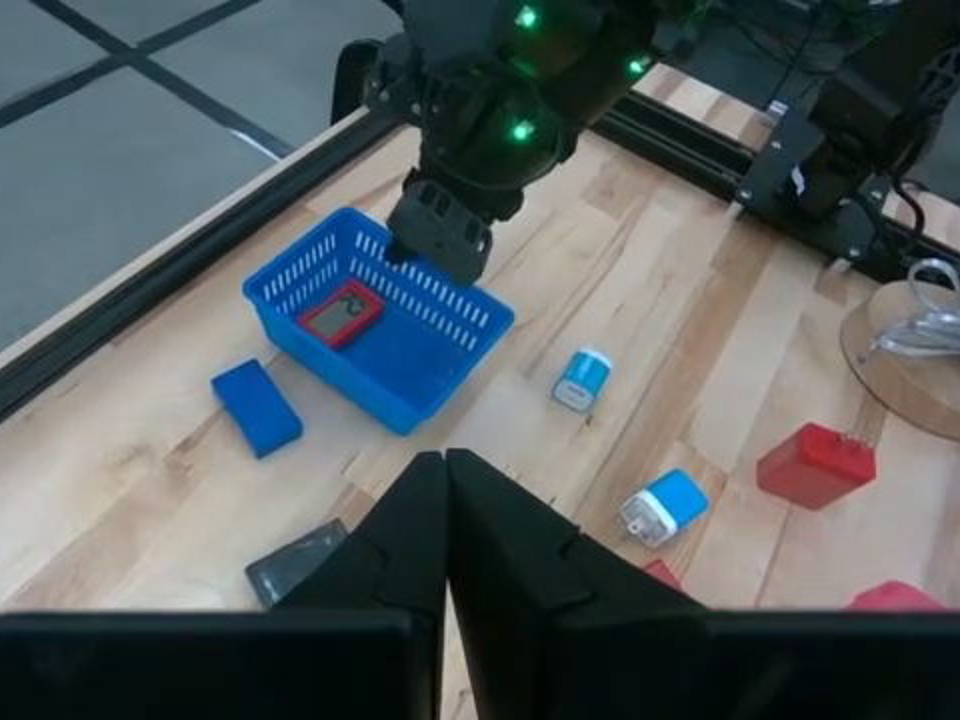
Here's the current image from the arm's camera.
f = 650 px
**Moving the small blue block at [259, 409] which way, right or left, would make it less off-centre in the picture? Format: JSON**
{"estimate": "right"}

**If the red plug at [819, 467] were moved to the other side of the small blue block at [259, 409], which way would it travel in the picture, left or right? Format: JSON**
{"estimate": "left"}

